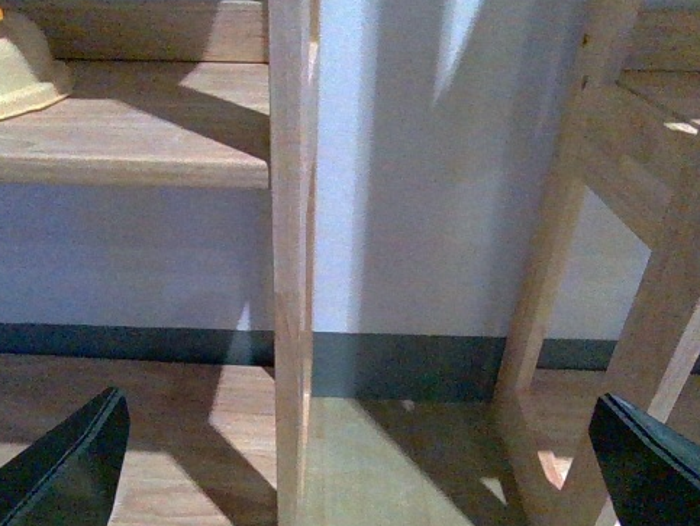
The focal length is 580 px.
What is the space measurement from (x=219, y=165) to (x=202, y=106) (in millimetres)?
124

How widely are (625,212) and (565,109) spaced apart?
0.511 ft

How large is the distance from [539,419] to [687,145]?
1.294 feet

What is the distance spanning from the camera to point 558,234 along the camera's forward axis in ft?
2.023

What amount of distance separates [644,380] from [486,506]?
0.304m

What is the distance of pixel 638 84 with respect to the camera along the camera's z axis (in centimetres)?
53.0

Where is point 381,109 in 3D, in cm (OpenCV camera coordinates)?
(3.2, -15.8, 60.8)

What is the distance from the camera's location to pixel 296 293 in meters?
0.368

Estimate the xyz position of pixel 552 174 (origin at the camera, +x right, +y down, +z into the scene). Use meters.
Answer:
(0.212, -0.092, 0.629)

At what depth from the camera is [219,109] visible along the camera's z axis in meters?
0.423

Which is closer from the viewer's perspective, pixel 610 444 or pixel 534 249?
pixel 610 444

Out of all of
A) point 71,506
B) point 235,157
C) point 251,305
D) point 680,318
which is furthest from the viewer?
point 251,305

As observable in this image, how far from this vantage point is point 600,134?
540 mm

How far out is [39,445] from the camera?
7.5 centimetres

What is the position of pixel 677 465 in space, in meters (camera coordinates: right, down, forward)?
(0.045, 0.028, 0.082)

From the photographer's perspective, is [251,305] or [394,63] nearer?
[394,63]

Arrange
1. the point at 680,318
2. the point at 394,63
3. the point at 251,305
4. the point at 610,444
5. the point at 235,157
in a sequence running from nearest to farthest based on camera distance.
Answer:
the point at 610,444 < the point at 235,157 < the point at 680,318 < the point at 394,63 < the point at 251,305

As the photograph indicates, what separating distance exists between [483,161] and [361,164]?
13.0cm

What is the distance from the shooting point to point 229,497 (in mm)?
576

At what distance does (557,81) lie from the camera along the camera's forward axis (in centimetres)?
60.1

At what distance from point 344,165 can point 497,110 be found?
0.167 metres

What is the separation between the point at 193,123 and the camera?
1.268ft

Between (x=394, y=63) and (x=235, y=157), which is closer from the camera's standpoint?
(x=235, y=157)
